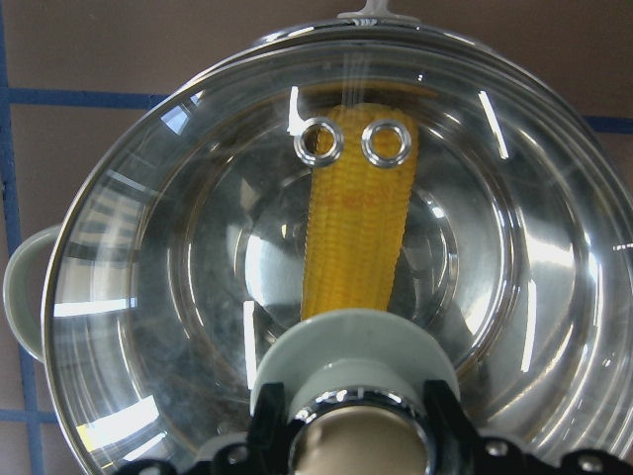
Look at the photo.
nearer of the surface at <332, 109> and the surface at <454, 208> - The surface at <332, 109>
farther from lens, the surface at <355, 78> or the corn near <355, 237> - The corn near <355, 237>
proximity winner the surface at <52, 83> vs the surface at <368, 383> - The surface at <368, 383>
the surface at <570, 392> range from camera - 213 mm
